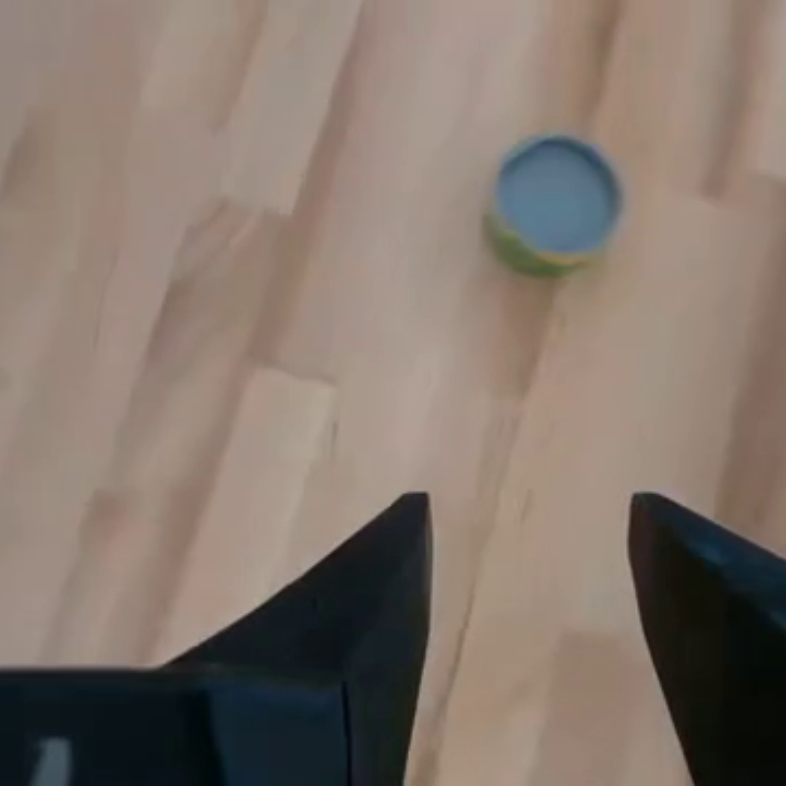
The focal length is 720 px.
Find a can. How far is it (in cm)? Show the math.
Pixel: (557, 195)
Edges: (535, 274), (575, 140)
Span in the image = sqrt((575 - 535)^2 + (274 - 140)^2) = 140 px
Real span: about 7.1 cm
Depth = focal length * real span / span in the image = 720 * 7.1 / 140 = 36.5 cm
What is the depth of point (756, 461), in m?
0.378
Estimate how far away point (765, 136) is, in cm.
40.9
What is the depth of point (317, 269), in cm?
36.3
